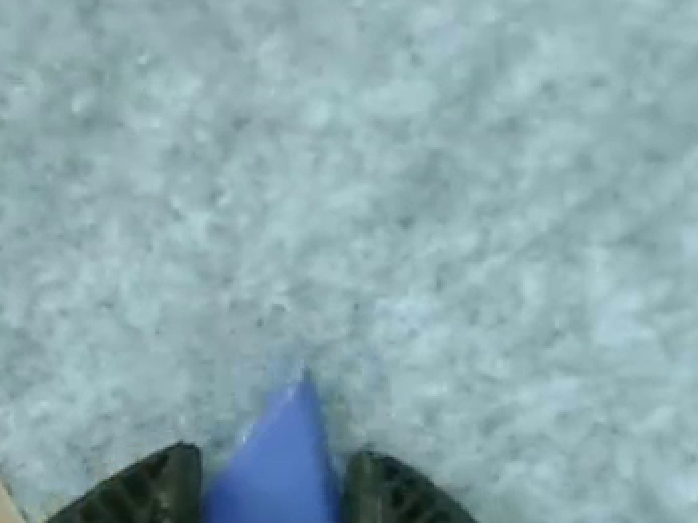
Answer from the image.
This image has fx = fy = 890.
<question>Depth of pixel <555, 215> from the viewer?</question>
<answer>4.3 inches</answer>
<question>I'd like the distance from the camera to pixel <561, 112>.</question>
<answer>4.2 inches</answer>
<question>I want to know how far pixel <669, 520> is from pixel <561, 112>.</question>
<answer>2.1 inches</answer>
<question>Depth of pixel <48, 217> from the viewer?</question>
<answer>4.4 inches</answer>
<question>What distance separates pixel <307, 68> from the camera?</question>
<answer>4.2 inches</answer>
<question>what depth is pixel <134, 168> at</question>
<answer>4.3 inches</answer>
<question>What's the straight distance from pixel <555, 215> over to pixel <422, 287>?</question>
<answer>0.7 inches</answer>
